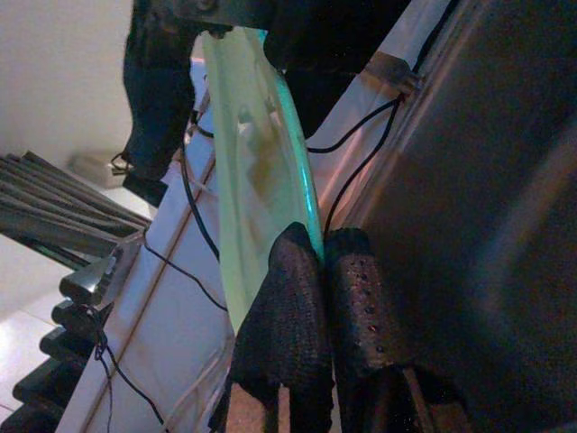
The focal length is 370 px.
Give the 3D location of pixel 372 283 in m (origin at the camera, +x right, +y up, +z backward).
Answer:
(0.016, -0.013, -0.071)

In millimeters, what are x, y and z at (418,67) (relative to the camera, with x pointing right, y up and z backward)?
(173, 206, -491)

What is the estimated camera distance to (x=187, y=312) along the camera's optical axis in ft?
1.843

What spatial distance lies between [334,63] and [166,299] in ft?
1.718

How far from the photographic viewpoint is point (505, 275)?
0.389 meters

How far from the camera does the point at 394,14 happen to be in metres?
0.108

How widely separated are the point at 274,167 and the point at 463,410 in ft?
0.399

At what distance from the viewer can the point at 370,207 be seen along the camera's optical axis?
1.416 feet

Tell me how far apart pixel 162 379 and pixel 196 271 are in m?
0.198

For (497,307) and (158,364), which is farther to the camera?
(158,364)

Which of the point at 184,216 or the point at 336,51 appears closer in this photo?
the point at 336,51

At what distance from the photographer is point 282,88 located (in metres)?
0.108

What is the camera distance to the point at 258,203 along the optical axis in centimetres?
19.1

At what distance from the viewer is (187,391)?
58.7 cm

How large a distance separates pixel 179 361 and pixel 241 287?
16.35 inches

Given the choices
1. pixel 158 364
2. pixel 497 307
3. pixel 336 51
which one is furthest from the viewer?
pixel 158 364

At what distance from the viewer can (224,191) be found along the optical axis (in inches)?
9.49

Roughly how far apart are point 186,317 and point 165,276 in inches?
2.89

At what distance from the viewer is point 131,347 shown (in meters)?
0.583

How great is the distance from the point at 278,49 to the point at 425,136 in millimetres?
356

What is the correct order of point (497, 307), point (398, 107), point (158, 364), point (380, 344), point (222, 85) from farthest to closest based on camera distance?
point (158, 364), point (398, 107), point (497, 307), point (222, 85), point (380, 344)

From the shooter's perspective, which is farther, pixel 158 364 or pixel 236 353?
pixel 158 364

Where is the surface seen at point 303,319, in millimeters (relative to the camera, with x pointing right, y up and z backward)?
(2, -18, -63)
